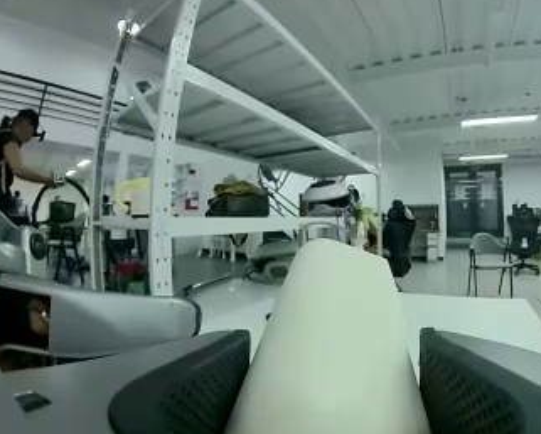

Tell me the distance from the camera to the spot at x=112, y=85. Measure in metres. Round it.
I'd say 1.0 m.
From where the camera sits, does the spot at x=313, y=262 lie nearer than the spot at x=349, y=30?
Yes
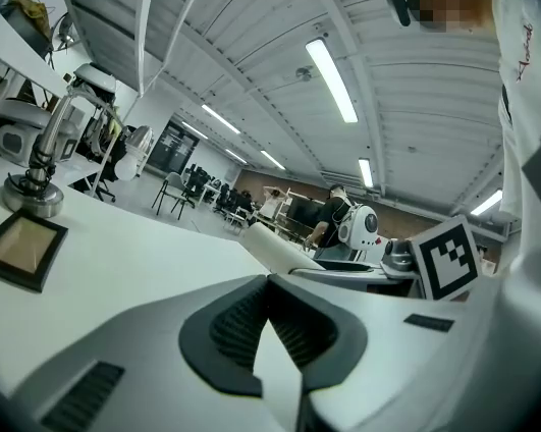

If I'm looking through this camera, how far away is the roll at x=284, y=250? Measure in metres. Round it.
That's 0.2 m.
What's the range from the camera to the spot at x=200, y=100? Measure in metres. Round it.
Roughly 3.2 m from the viewpoint.
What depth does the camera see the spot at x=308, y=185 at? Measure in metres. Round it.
Roughly 4.6 m.
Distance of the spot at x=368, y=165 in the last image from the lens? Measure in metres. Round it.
Roughly 2.6 m.
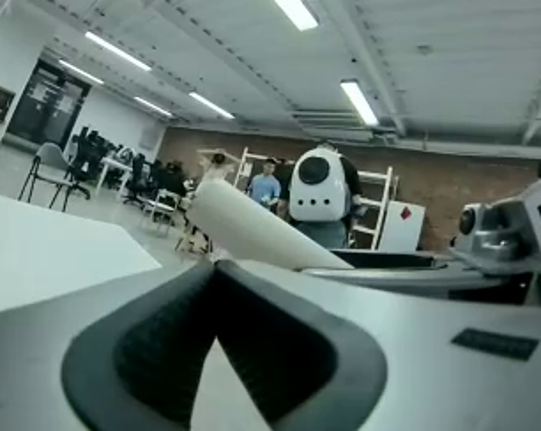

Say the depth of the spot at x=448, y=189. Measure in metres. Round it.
4.2 m.
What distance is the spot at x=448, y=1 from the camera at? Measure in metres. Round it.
1.6 m from the camera.
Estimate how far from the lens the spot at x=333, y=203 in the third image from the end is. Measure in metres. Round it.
The camera is 1.6 m from the spot at x=333, y=203 in the third image from the end.
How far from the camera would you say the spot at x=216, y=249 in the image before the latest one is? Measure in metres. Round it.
It's roughly 0.6 m from the lens.
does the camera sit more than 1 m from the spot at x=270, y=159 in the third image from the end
Yes
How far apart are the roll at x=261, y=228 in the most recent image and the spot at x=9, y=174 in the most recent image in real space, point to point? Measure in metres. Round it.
About 4.5 m apart.
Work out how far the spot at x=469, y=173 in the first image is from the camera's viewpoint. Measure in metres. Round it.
Somewhere near 4.0 m.
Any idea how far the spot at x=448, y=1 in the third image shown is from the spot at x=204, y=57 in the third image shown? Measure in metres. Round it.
Close to 3.3 m.
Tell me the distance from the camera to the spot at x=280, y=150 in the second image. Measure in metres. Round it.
4.6 m.
